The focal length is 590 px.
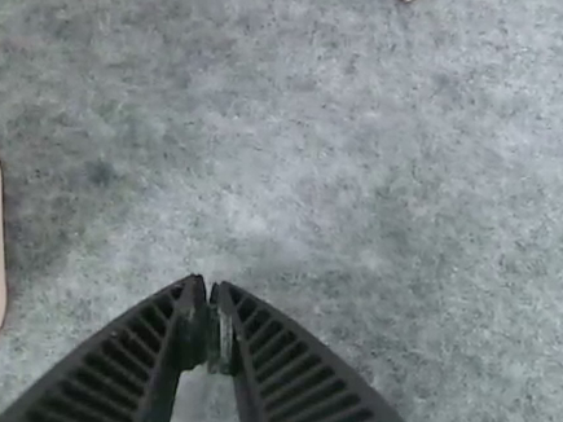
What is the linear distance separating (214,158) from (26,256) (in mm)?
64

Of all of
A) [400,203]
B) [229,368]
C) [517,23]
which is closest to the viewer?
[229,368]

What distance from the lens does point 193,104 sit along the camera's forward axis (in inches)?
7.55

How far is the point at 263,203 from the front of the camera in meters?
0.184

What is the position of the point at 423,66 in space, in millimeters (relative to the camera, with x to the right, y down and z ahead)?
(52, -53, 218)

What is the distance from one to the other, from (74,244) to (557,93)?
18.0 centimetres

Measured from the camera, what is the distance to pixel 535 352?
186 mm

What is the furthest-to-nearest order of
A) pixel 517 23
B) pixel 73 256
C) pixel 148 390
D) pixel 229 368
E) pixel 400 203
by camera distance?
pixel 517 23, pixel 400 203, pixel 73 256, pixel 229 368, pixel 148 390

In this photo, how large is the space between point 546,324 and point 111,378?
145 mm

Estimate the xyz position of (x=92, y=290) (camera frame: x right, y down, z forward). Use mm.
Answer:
(-54, 23, 164)

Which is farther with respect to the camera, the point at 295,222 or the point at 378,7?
the point at 378,7

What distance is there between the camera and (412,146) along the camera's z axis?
20.4 centimetres

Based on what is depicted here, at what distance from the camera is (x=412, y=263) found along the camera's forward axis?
18.8 cm

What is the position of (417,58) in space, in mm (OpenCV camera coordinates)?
(50, -56, 219)

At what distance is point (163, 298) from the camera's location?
12.2 cm

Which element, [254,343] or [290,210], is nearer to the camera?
[254,343]

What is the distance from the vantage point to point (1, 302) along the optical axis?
15.7 centimetres

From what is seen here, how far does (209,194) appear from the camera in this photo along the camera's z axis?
181 millimetres

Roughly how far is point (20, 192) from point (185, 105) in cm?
5.9

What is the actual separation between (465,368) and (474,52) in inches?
4.59

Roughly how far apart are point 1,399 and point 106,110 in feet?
0.295

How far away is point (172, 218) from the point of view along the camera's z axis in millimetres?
176

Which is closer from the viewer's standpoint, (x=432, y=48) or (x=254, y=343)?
(x=254, y=343)
